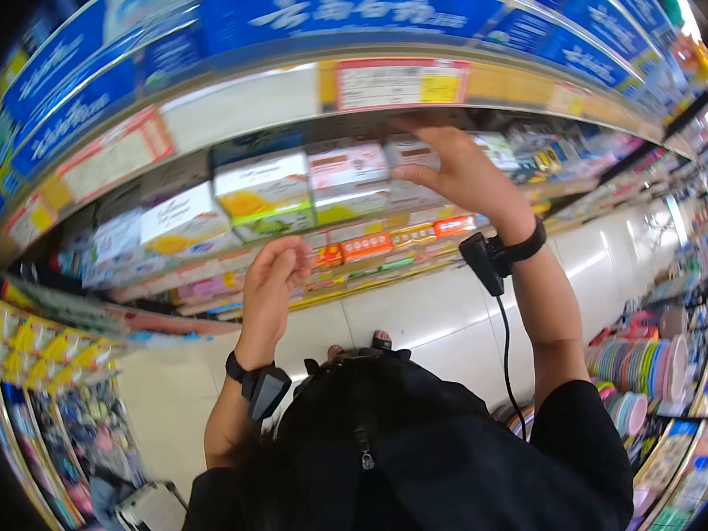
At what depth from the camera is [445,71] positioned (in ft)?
0.463

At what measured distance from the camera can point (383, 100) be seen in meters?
0.155

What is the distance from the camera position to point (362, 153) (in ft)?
0.989

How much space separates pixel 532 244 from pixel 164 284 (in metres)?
0.517

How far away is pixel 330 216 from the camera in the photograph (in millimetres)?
362

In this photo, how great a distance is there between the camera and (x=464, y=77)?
14.6cm

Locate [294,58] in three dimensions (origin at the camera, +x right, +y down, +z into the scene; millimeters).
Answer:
(-35, -115, 117)

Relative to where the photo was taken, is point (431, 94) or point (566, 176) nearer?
point (431, 94)

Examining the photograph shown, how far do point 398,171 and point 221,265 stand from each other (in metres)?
0.288

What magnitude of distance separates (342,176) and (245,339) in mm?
215

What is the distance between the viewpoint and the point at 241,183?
24.9 centimetres

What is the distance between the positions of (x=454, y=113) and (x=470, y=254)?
265 millimetres

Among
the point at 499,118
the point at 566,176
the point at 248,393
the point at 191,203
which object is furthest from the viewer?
the point at 566,176

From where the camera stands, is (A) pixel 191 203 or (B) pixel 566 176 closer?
(A) pixel 191 203

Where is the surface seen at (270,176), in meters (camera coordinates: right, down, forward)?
(-0.085, -0.089, 0.255)

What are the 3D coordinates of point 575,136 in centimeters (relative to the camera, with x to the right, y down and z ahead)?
(40.7, -23.8, 33.3)

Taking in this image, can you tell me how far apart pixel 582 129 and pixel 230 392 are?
0.687m

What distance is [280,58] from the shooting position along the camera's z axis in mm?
114

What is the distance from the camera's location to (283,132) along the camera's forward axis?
27.4 centimetres

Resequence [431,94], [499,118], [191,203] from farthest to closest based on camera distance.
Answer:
[499,118] → [191,203] → [431,94]

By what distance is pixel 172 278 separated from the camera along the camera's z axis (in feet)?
1.195

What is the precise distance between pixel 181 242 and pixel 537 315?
1.455ft

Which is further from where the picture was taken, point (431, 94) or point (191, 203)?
point (191, 203)
